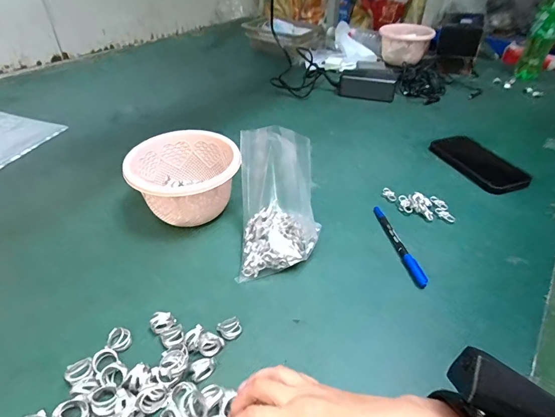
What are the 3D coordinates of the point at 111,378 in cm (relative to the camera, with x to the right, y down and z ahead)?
(-15.5, 15.8, 32.4)

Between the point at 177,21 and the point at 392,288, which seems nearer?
the point at 392,288

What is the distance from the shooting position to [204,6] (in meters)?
2.018

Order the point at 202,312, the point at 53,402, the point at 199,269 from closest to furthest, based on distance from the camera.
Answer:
the point at 53,402 → the point at 202,312 → the point at 199,269

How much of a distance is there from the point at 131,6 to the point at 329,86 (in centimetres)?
149.9

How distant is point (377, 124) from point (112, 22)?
1662 millimetres

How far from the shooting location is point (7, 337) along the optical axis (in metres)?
0.357

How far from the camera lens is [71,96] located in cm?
81.7

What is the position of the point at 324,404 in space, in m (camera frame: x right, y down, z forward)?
(0.034, 0.141, 0.252)

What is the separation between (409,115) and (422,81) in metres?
0.123

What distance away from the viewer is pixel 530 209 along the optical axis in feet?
1.763

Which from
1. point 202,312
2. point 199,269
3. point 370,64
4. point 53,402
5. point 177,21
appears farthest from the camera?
point 177,21

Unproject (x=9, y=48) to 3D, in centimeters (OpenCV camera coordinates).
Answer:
(-118.9, -70.6, 154.6)

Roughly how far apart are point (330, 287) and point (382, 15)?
214.4 cm

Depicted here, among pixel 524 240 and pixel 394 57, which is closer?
pixel 524 240

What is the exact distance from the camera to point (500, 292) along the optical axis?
41.7 cm

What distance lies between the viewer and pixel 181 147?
0.522 m

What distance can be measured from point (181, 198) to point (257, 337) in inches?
7.45

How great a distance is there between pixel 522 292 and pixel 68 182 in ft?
2.187

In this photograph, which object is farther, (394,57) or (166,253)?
(394,57)

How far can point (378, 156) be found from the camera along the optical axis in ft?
2.093

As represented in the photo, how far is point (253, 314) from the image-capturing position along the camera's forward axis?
0.376 m

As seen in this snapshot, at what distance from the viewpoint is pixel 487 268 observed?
17.19 inches
